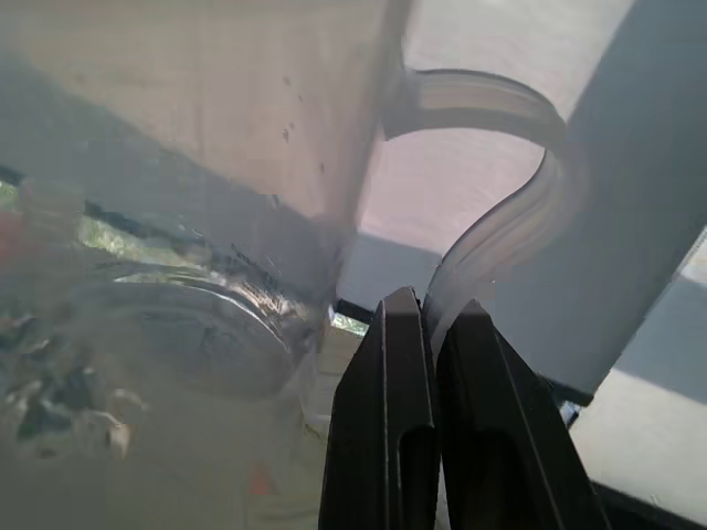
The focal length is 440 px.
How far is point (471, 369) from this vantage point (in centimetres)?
6.9

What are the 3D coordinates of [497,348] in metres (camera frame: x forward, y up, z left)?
(0.072, -0.014, -0.025)

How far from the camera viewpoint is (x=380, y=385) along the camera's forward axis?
0.212 feet

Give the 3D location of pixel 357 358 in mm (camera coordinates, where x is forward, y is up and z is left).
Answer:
(71, -15, -1)

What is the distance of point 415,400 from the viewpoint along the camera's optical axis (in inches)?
2.47

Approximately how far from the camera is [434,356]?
0.254ft

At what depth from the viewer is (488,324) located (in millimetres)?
76

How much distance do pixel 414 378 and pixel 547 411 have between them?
0.019 metres

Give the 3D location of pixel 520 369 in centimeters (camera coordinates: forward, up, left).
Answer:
(7.0, -1.7, -2.7)

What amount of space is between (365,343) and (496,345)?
22 mm

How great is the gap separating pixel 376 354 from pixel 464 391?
0.014 m

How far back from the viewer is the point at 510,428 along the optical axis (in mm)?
61

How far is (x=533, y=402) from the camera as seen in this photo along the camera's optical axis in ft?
0.211

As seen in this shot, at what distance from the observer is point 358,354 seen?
7.2 centimetres

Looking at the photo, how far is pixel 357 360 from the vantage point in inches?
2.78
